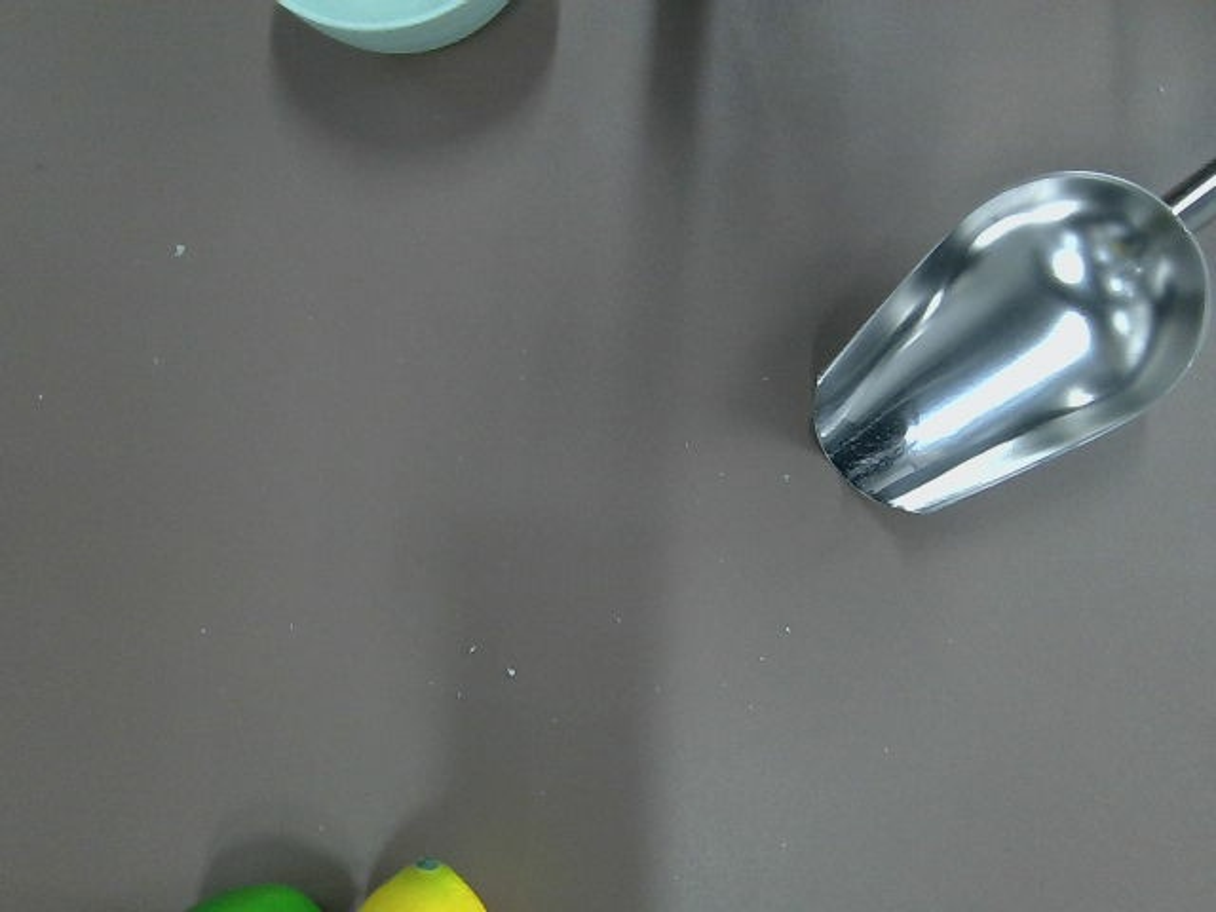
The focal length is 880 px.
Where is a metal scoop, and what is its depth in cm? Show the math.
Pixel: (1053, 318)
Edges: (975, 212), (1082, 441)
Apparent size = √((1082 - 975)² + (441 - 212)²) = 253 px
Actual size ≈ 9.6 cm
Distance = focal length · actual size / apparent size = 880 · 9.6 / 253 = 33.4 cm
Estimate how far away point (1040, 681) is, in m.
0.353
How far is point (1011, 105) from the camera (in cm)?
36.9
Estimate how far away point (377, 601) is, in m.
0.388
